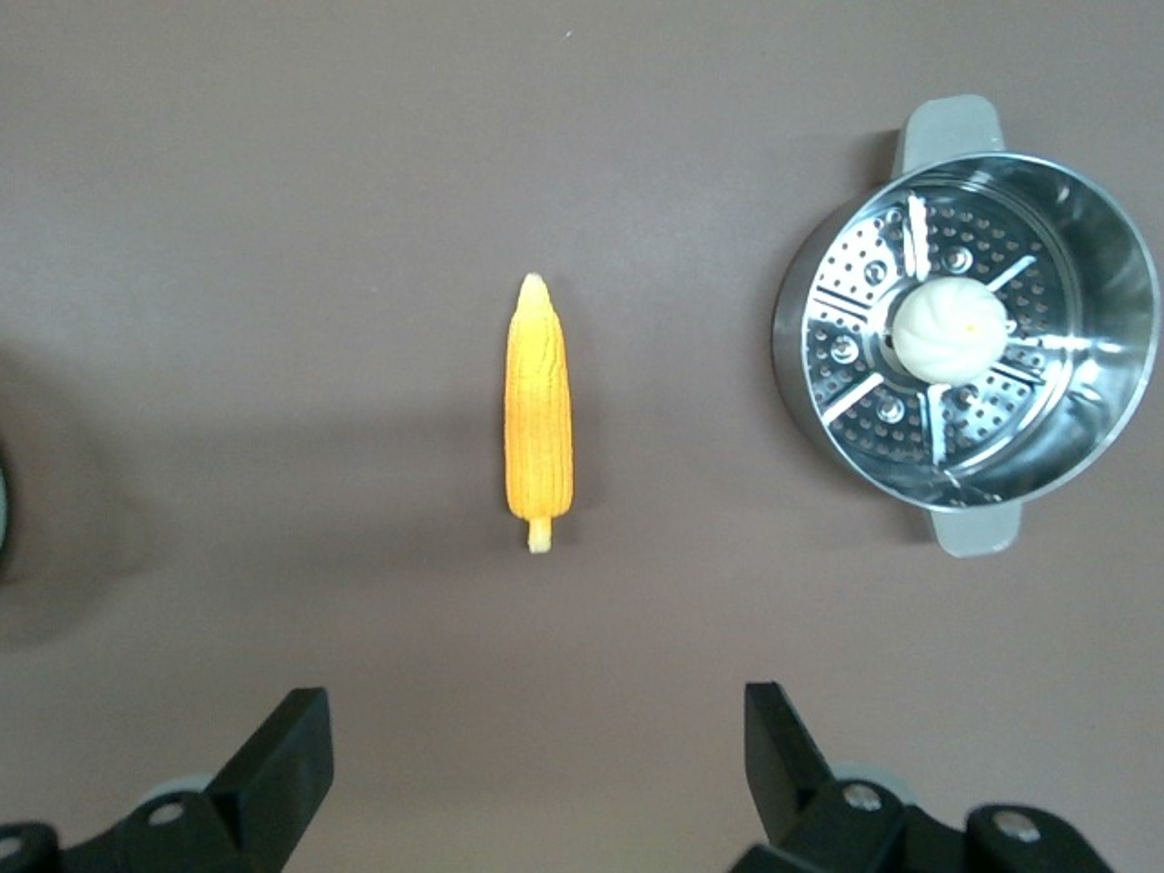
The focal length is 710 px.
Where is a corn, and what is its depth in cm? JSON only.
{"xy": [539, 444], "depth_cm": 51.6}
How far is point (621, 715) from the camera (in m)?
0.600
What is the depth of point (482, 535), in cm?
57.4
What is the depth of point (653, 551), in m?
0.576
